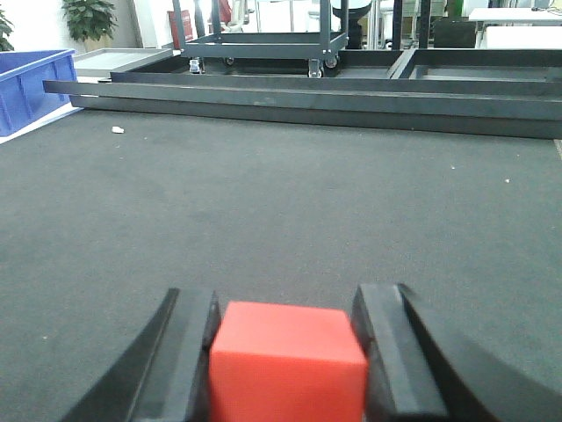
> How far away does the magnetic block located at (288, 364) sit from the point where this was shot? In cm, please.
9.2 cm
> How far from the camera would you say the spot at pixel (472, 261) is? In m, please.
0.556 m
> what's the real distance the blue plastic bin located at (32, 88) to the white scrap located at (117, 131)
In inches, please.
14.4 in
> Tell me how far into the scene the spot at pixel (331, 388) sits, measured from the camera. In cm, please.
9.2 cm
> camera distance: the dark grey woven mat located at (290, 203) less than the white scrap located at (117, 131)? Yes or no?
yes
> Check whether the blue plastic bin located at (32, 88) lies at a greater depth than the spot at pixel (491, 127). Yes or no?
yes
